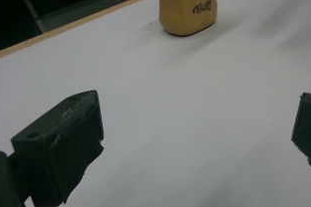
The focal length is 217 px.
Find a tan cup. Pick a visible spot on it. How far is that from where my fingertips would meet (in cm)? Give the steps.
Where the fingertips would meet: at (201, 114), depth ~ 11.2 cm
Tan cup: at (187, 11), depth ~ 27.7 cm
Ahead = object depth - fingertip depth = 27.7 - 11.2 = 16.5 cm
Right of the fingertips ~ -0.3 cm
Down from the fingertips ~ -13.0 cm
Straight-line distance = sqrt(ahead**2 + right**2 + down**2) = sqrt(16.5**2 + (-0.3)**2 + (-13.0)**2) = 21.0 cm
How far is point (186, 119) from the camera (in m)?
0.187
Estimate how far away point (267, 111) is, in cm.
18.4
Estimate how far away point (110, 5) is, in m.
1.706
